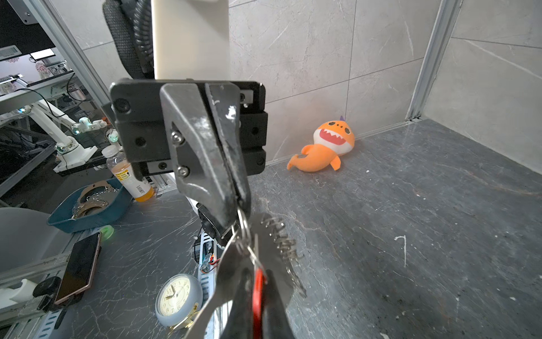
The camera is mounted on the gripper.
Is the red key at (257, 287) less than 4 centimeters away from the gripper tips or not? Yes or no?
yes
